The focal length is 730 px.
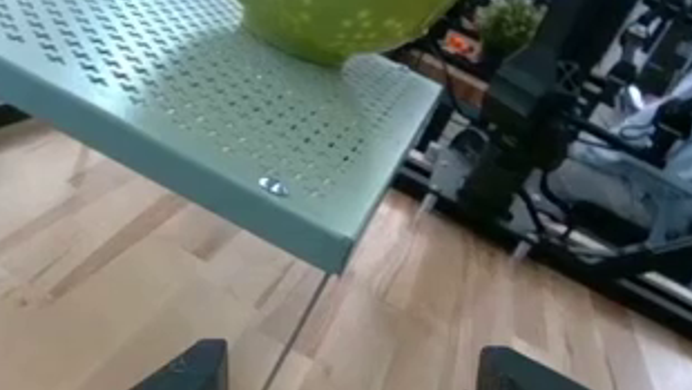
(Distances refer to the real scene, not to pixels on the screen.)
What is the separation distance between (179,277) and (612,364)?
0.38 meters

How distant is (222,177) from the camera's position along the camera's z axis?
0.690 ft

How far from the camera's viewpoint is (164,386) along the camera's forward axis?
86 millimetres

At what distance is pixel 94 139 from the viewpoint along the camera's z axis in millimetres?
216

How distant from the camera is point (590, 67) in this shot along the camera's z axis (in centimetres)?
73.2

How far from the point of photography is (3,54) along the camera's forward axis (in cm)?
22.0

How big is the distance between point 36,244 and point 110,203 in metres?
0.08

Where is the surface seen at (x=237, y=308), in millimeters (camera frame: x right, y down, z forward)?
(-66, 69, 431)

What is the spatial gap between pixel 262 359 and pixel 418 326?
15.3cm

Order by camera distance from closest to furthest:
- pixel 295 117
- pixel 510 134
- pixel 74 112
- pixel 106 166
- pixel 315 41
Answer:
pixel 74 112
pixel 295 117
pixel 315 41
pixel 106 166
pixel 510 134

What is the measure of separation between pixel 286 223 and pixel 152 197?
0.32m

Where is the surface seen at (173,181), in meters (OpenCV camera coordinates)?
(-0.052, -0.004, 0.215)

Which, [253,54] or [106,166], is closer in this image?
[253,54]

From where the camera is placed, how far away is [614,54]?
2.416ft

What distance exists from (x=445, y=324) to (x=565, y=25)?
1.092ft

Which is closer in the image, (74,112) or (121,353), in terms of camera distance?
(74,112)

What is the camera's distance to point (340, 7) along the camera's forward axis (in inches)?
14.08

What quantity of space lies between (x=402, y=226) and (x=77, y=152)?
29.9 cm

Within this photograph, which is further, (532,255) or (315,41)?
(532,255)

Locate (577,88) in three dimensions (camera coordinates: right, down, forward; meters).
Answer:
(0.220, -0.101, 0.725)

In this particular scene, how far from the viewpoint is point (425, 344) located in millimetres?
492

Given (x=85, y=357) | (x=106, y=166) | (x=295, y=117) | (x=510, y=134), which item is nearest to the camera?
(x=295, y=117)

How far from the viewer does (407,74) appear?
19.19 inches
